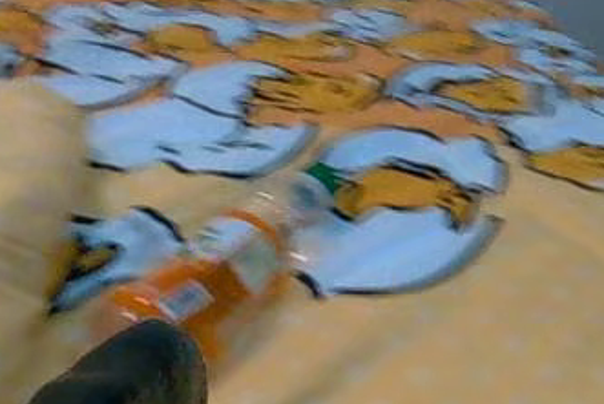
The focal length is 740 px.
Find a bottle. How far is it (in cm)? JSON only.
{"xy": [229, 276], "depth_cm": 36.5}
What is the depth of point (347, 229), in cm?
46.1
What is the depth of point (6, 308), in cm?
30.7
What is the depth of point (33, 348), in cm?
31.3
